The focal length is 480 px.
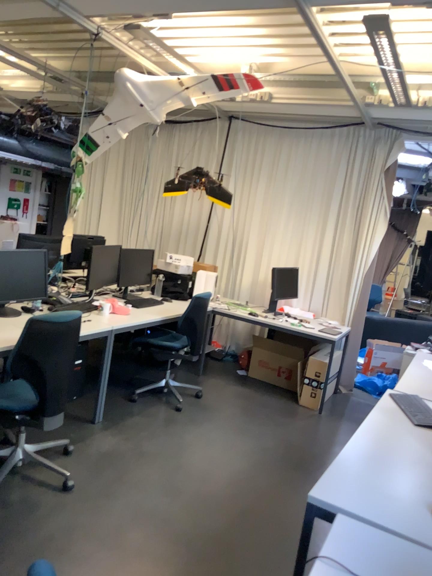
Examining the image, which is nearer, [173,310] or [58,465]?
[58,465]

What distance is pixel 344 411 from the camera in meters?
4.56

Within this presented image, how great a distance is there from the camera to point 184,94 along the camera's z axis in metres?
4.14

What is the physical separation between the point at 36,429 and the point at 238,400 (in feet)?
6.25

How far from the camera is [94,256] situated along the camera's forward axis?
3939mm

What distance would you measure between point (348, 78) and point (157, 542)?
3940mm

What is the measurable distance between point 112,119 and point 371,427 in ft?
10.9

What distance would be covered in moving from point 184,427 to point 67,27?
311 centimetres

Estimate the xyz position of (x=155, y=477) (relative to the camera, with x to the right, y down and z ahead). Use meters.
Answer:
(-0.37, 1.15, 2.87)

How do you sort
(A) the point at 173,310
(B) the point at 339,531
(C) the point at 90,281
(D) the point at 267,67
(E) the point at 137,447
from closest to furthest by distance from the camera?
(B) the point at 339,531
(E) the point at 137,447
(C) the point at 90,281
(A) the point at 173,310
(D) the point at 267,67

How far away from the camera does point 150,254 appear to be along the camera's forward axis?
458cm

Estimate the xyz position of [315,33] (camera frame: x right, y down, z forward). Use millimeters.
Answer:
(756, -1948, 3676)

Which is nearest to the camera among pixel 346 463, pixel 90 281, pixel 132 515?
pixel 346 463

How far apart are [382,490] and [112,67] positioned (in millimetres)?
3567

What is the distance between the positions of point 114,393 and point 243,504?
5.72 feet

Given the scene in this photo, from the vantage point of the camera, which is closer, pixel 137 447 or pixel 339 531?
pixel 339 531

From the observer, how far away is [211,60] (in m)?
4.55

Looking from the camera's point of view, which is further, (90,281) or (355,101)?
(355,101)

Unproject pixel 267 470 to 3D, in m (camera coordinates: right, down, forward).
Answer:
(0.34, 1.22, 3.16)

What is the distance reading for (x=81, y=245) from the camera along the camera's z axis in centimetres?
387

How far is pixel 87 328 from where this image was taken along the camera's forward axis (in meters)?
3.35

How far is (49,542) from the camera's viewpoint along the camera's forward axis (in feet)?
7.19

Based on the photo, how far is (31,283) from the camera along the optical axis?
10.9ft
